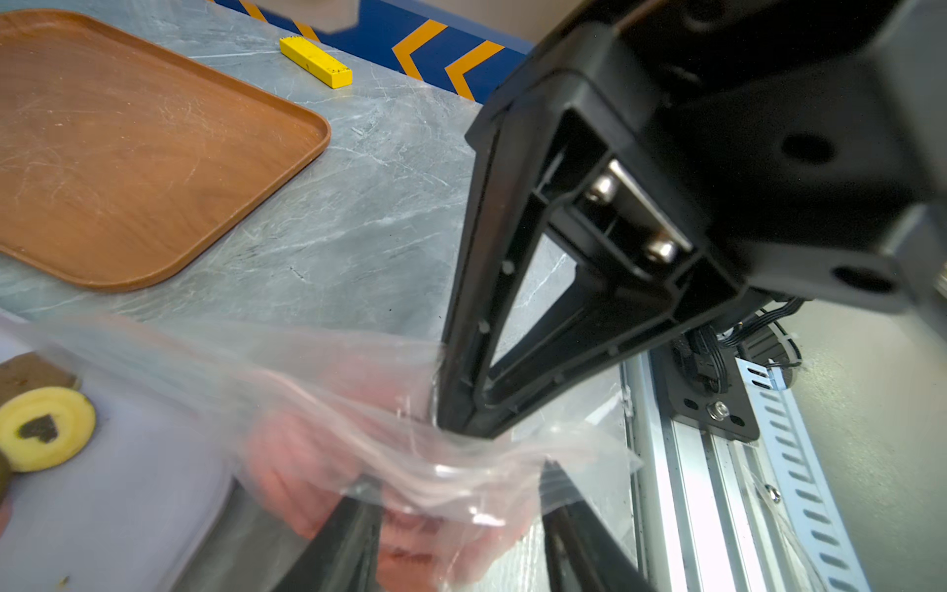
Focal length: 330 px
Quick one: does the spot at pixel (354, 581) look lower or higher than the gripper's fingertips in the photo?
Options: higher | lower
lower
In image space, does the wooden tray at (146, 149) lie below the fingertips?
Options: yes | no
no
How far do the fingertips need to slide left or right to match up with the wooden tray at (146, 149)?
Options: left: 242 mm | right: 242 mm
left: 242 mm
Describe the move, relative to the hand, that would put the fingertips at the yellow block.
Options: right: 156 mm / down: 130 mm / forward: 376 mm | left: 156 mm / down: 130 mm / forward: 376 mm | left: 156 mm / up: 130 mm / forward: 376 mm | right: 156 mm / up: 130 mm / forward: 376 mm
left: 156 mm / up: 130 mm / forward: 376 mm
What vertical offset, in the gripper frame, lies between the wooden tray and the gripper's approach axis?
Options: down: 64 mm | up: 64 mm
up: 64 mm
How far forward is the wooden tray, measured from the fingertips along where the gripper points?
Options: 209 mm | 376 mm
209 mm
